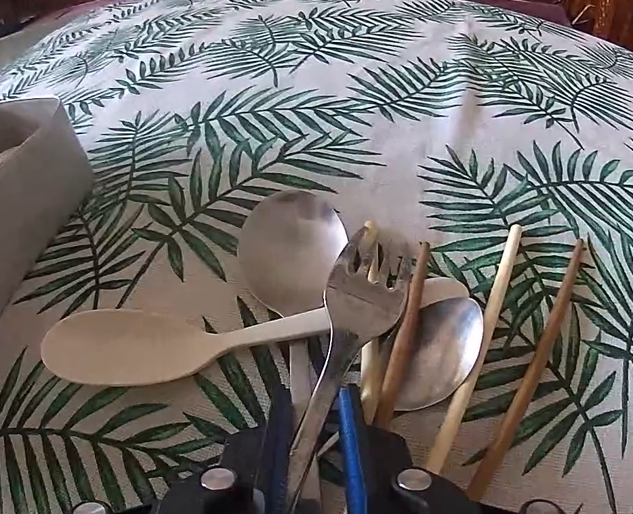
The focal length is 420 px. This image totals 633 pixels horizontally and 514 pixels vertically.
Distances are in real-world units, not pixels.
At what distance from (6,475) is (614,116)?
0.425 meters

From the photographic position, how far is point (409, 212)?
7.23 inches

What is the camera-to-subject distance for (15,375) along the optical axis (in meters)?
0.138

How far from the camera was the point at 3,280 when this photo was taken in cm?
15.8

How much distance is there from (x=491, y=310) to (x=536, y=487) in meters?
0.065

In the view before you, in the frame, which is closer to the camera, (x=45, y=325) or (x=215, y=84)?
(x=45, y=325)

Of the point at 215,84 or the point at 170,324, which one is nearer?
the point at 170,324

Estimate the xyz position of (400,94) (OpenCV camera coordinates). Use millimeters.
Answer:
(55, -108, 256)

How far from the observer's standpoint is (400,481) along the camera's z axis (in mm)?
74

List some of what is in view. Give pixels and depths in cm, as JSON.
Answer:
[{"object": "white spoon", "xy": [128, 349], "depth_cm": 14.3}, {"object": "metal fork", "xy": [358, 288], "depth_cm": 13.8}, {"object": "round table", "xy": [385, 78], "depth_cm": 27.3}]

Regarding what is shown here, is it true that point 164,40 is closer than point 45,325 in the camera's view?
No

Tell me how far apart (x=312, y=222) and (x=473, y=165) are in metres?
0.100

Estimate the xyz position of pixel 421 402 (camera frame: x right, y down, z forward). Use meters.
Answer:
(0.033, 0.046, 0.124)

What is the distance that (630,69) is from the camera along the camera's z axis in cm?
33.0

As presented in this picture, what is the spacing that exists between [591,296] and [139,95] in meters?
0.317

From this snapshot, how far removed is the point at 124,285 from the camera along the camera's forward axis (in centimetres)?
16.6

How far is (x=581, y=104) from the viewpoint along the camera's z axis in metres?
0.259

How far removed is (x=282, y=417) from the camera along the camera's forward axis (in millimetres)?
101
